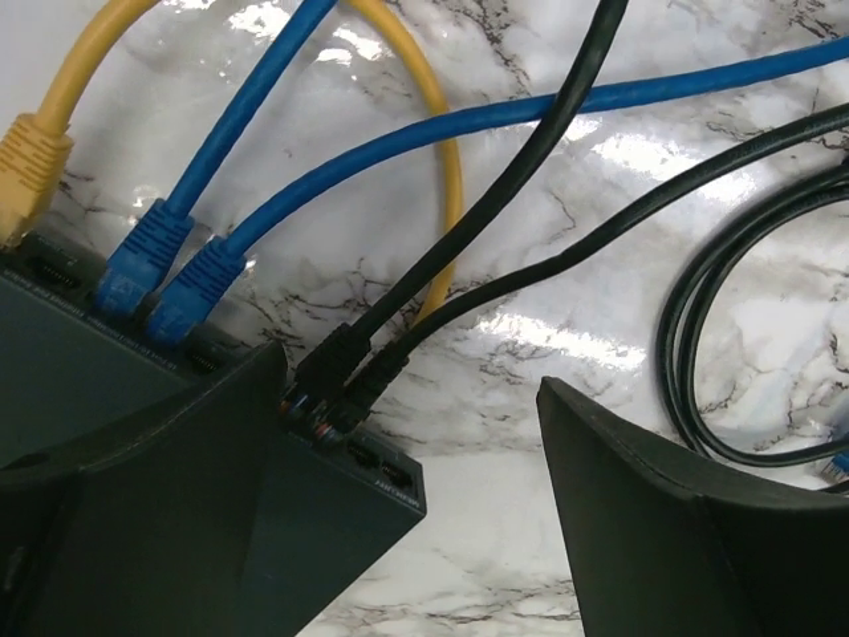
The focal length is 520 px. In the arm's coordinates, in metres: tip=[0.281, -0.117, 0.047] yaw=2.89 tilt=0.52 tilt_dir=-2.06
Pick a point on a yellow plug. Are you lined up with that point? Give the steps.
Yellow plug: pixel (33, 155)
Spot straight below the gripper: (401, 370)
Offset right in the picture ~ -0.086 m
Offset up in the picture ~ 0.065 m
Picture right, in the arm's axes = (cos(yaw), sin(yaw)) = (cos(2.89), sin(2.89)) = (-0.969, 0.249)
Picture up, in the arm's axes = (-sin(yaw), cos(yaw)) = (-0.249, -0.969)
Move = offset right * picture right + offset up * picture up = -0.086 * (-0.969, 0.249) + 0.065 * (-0.249, -0.969) = (0.067, -0.084) m
New position = tip + move = (0.281, -0.117) + (0.067, -0.084) = (0.348, -0.201) m
Length of the move = sqrt(0.067**2 + (-0.084)**2) = 0.107 m
Lined up (within 0.02 m)? 0.107 >= 0.02, so no
